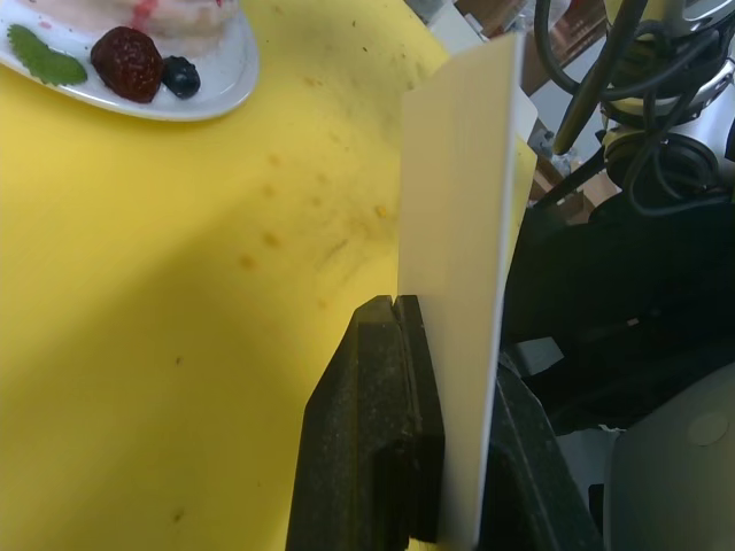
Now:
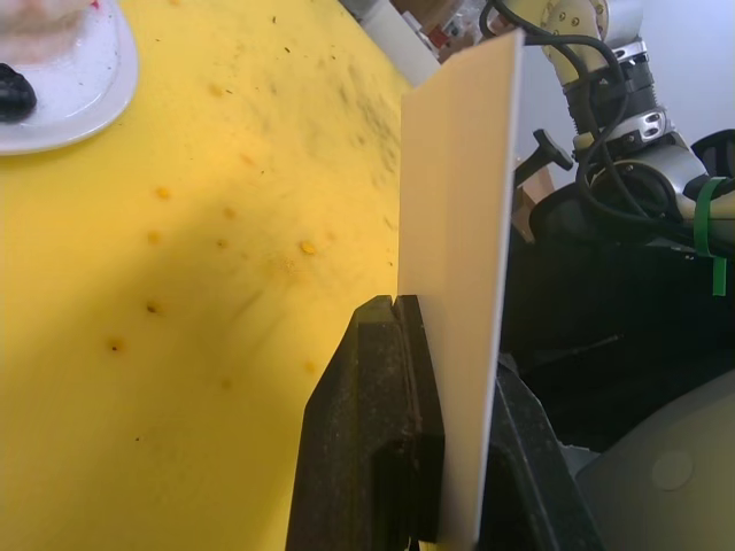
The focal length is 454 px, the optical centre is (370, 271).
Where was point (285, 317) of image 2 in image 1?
[366, 264]
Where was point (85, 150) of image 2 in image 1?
[222, 124]
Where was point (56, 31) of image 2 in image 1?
[212, 33]
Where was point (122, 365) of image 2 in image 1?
[253, 279]
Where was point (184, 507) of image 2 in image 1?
[297, 385]
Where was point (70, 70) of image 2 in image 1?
[216, 62]
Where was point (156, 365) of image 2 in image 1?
[276, 284]
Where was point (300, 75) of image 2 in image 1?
[375, 71]
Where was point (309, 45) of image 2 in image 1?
[383, 45]
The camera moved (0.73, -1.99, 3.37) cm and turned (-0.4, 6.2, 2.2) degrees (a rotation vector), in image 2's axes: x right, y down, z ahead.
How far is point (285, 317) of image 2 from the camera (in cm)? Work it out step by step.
Same point in image 1: (366, 264)
Lens distortion: small
Without the rotation = (366, 264) rotated by (0.4, -6.2, -2.2) degrees = (316, 262)
Parallax in y = 262 − 317 = -55 px
Pixels from centre = 262 − 271 = -9 px
Depth = (focal length × move down − pixels from centre × move ahead) / parallax = (454 × (-1.99) − (-9) × 3.37) / (-55) = (-903.46 − (-30.33)) / (-55) = -873.13 / (-55) = 15.9 cm
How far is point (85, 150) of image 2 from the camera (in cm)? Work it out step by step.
Same point in image 1: (222, 124)
Lens distortion: small
Without the rotation = (222, 124) rotated by (0.4, -6.2, -2.2) degrees = (159, 121)
Parallax in x = 159 − 85 = 74 px
Pixels from centre = 159 − 370 = -211 px
Depth = (focal length × move right − pixels from centre × move ahead) / parallax = (454 × 0.73 − (-211) × 3.37) / 74 = (331.42 − (-711.07)) / 74 = 1042.49 / 74 = 14.1 cm
